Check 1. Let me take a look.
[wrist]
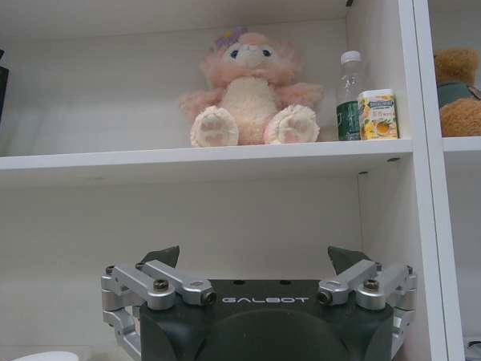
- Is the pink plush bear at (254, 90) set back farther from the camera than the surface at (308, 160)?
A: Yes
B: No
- A
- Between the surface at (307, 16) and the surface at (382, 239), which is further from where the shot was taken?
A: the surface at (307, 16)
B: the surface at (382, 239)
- A
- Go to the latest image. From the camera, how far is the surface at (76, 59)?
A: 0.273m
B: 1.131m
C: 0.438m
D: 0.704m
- D
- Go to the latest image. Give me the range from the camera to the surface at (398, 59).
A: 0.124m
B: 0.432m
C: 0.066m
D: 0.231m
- B
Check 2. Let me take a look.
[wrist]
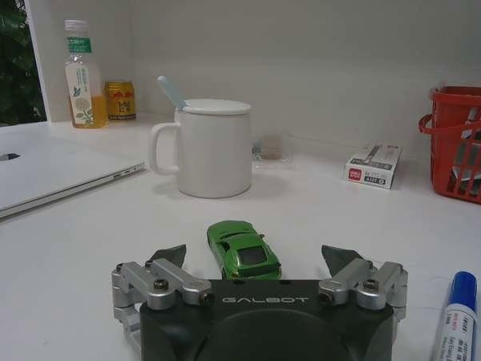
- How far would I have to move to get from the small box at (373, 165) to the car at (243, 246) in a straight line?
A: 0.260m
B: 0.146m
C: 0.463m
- A
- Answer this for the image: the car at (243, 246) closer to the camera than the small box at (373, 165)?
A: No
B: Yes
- B
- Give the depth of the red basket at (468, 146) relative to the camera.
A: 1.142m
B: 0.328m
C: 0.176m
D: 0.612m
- B
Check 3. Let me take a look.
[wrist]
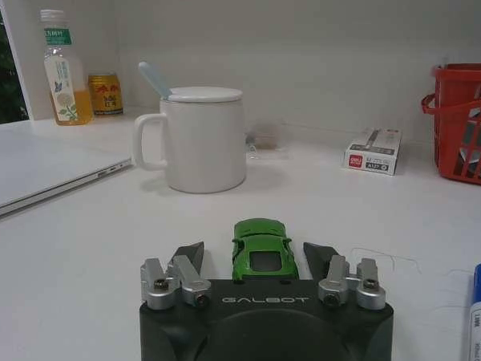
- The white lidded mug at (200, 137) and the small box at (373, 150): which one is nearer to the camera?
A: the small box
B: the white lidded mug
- B
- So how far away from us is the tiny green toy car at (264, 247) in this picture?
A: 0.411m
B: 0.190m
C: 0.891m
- B
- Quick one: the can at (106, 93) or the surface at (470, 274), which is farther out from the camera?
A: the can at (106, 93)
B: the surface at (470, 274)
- A
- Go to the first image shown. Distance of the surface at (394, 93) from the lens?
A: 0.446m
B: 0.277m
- A
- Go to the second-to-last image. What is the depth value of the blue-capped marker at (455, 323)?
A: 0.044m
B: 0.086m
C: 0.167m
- C
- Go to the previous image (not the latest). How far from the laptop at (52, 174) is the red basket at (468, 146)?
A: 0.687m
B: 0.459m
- B
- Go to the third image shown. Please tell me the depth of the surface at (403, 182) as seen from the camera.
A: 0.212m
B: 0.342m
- B
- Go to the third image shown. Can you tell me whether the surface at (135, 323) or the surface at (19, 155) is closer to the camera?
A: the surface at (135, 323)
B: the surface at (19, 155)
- A
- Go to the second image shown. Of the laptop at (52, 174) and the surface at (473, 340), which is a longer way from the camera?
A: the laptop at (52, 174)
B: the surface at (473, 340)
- A
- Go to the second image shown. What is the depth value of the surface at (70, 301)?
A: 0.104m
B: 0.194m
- B
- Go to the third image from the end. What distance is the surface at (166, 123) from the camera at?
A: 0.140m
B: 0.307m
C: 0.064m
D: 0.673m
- D
